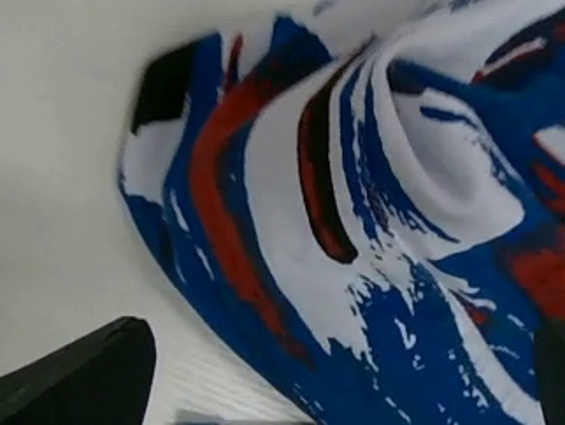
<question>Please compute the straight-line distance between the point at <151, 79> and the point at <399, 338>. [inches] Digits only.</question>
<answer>5.0</answer>
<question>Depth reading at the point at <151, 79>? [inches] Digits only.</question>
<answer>10.2</answer>
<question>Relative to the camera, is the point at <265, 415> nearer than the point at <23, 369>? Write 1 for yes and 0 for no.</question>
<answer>0</answer>
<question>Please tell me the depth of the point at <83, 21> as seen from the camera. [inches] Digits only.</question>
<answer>9.9</answer>
